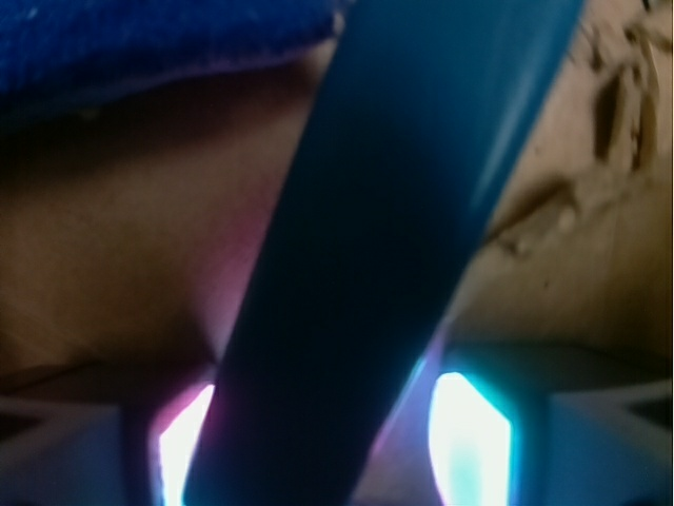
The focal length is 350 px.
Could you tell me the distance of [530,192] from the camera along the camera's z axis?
0.053 meters

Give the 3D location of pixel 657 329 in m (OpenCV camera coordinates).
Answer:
(0.067, 0.014, 0.062)

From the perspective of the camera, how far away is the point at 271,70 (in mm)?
48

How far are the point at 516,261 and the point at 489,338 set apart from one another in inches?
0.58

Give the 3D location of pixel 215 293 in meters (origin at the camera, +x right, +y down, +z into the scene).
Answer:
(-0.017, 0.006, 0.055)

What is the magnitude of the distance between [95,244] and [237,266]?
0.073 feet

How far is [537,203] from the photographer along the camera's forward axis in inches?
2.10

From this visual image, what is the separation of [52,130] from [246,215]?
3.1 centimetres

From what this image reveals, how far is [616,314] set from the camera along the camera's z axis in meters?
0.060

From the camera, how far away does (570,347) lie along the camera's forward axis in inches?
2.39

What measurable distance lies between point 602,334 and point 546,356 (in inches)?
0.63

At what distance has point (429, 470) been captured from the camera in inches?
2.67

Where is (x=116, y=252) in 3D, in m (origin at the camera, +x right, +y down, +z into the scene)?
(-0.032, -0.001, 0.053)

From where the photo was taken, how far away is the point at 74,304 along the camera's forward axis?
0.178 feet

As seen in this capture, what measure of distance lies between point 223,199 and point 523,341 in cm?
5.7

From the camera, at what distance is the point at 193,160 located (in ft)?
0.165

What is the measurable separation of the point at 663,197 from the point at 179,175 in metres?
0.080

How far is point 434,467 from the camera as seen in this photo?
0.222 feet
